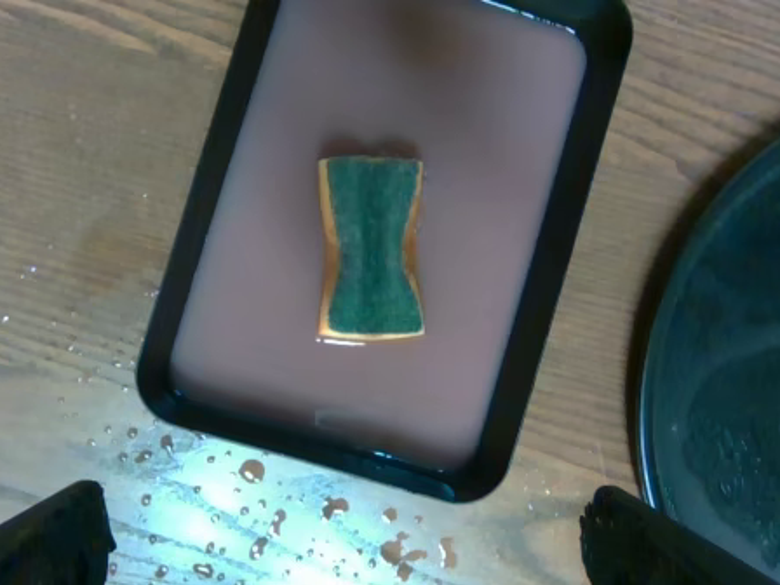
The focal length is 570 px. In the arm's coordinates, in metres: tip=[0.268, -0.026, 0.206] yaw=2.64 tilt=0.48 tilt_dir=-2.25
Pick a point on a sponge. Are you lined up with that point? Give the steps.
Sponge: at (373, 248)
Spot straight below the gripper: (309, 382)
Offset right in the picture ≈ 0.031 m
Offset up in the picture ≈ 0.071 m
Picture right, in the arm's axes = (cos(yaw), sin(yaw)) = (cos(2.64), sin(2.64)) = (-0.877, 0.481)
Picture up, in the arm's axes = (-sin(yaw), cos(yaw)) = (-0.481, -0.877)
Move = offset right × picture right + offset up × picture up = 0.031 × (-0.877, 0.481) + 0.071 × (-0.481, -0.877) = (-0.061, -0.047) m
New position = tip + move = (0.268, -0.026) + (-0.061, -0.047) = (0.207, -0.073) m
Distance to move = √((-0.061)² + (-0.047)²) = 0.077 m
Lined up (within 0.02 m)? 0.077 ≥ 0.02, so no
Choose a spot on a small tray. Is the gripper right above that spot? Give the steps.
Small tray: at (483, 228)
Spot straight below the gripper: (309, 382)
Offset right in the picture ≈ 0.095 m
Offset up in the picture ≈ 0.086 m
Picture right, in the arm's axes = (cos(yaw), sin(yaw)) = (cos(2.64), sin(2.64)) = (-0.877, 0.481)
Picture up, in the arm's axes = (-sin(yaw), cos(yaw)) = (-0.481, -0.877)
Move = offset right × picture right + offset up × picture up = 0.095 × (-0.877, 0.481) + 0.086 × (-0.481, -0.877) = (-0.125, -0.030) m
New position = tip + move = (0.268, -0.026) + (-0.125, -0.030) = (0.143, -0.056) m
Distance to move = √((-0.125)² + (-0.030)²) = 0.129 m
Lined up (within 0.02 m)? 0.129 ≥ 0.02, so no
